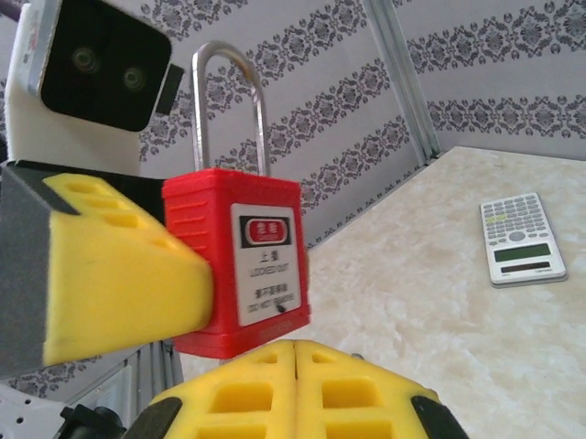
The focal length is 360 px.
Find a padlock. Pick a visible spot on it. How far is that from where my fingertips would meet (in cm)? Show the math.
Where the fingertips would meet: at (295, 359), depth ≈ 9.3 cm
Padlock: at (234, 217), depth ≈ 8.6 cm
Ahead = object depth - fingertip depth = 8.6 - 9.3 = -0.7 cm
Right of the fingertips ≈ -1.5 cm
Down from the fingertips ≈ -3.7 cm
Straight-line distance = √(ahead² + right² + down²) = √((-0.7)² + (-1.5)² + (-3.7)²) = 4.1 cm
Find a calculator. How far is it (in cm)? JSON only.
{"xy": [524, 255], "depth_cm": 44.4}
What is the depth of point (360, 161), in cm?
80.2
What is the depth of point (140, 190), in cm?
15.1
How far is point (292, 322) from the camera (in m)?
0.104
